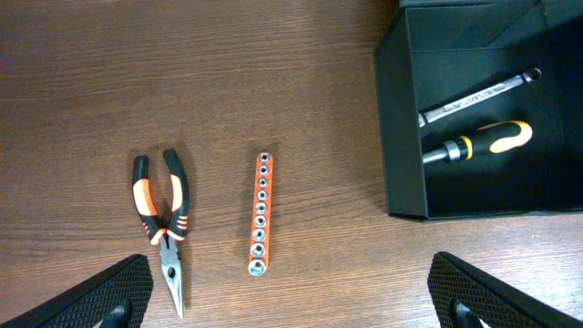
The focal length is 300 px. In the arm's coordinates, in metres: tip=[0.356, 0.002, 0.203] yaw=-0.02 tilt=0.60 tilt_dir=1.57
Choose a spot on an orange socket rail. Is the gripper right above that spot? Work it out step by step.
Orange socket rail: at (264, 167)
Spot straight below the gripper: (294, 226)
Offset right in the picture ≈ -0.030 m
Offset up in the picture ≈ 0.059 m
Picture right, in the arm's axes = (cos(yaw), sin(yaw)) = (cos(-0.02), sin(-0.02)) = (1.000, -0.020)
Picture up, in the arm's axes = (-sin(yaw), cos(yaw)) = (0.020, 1.000)
Move = offset right × picture right + offset up × picture up = -0.030 × (1.000, -0.020) + 0.059 × (0.020, 1.000) = (-0.029, 0.060) m
Goal = tip + move = (0.356, 0.002) + (-0.029, 0.060) = (0.327, 0.062) m
Length of the move = √((-0.029)² + 0.060²) = 0.067 m
Lined up (within 0.02 m)? 0.067 ≥ 0.02, so no
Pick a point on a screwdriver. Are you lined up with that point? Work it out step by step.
Screwdriver: at (503, 136)
Spot straight below the gripper: (294, 226)
Offset right in the picture ≈ 0.203 m
Offset up in the picture ≈ 0.089 m
Picture right, in the arm's axes = (cos(yaw), sin(yaw)) = (cos(-0.02), sin(-0.02)) = (1.000, -0.020)
Picture up, in the arm's axes = (-sin(yaw), cos(yaw)) = (0.020, 1.000)
Move = offset right × picture right + offset up × picture up = 0.203 × (1.000, -0.020) + 0.089 × (0.020, 1.000) = (0.205, 0.085) m
Goal = tip + move = (0.356, 0.002) + (0.205, 0.085) = (0.561, 0.087) m
Length of the move = √(0.205² + 0.085²) = 0.222 m
Lined up (within 0.02 m)? 0.222 ≥ 0.02, so no
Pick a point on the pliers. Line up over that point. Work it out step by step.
Pliers: at (170, 233)
Spot straight below the gripper: (294, 226)
Offset right in the picture ≈ -0.120 m
Offset up in the picture ≈ -0.007 m
Picture right, in the arm's axes = (cos(yaw), sin(yaw)) = (cos(-0.02), sin(-0.02)) = (1.000, -0.020)
Picture up, in the arm's axes = (-sin(yaw), cos(yaw)) = (0.020, 1.000)
Move = offset right × picture right + offset up × picture up = -0.120 × (1.000, -0.020) + (-0.007) × (0.020, 1.000) = (-0.120, -0.005) m
Goal = tip + move = (0.356, 0.002) + (-0.120, -0.005) = (0.236, -0.003) m
Length of the move = √((-0.120)² + (-0.005)²) = 0.120 m
Lined up before moving (within 0.02 m)? 0.120 ≥ 0.02, so no
